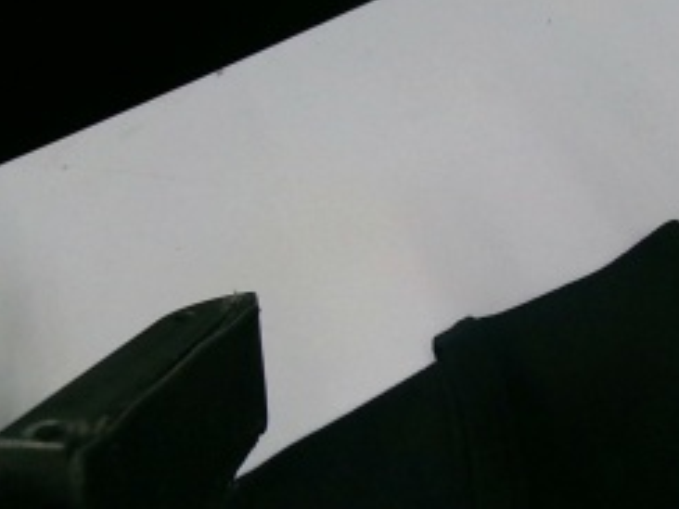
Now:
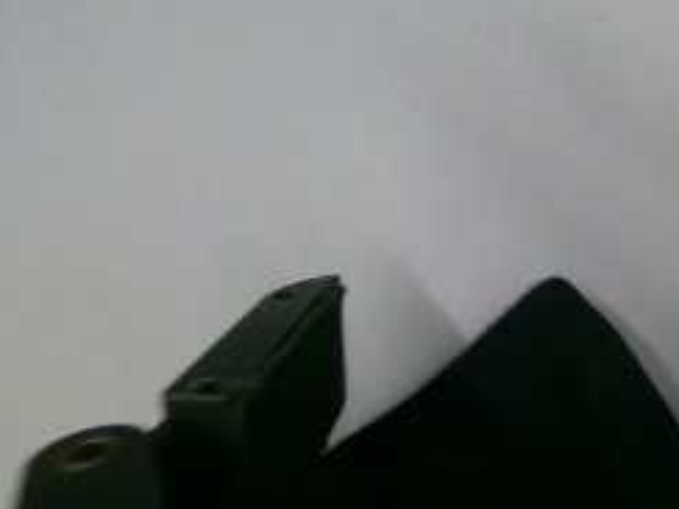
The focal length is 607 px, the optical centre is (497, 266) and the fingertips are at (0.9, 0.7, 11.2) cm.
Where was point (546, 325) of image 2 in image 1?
[663, 247]
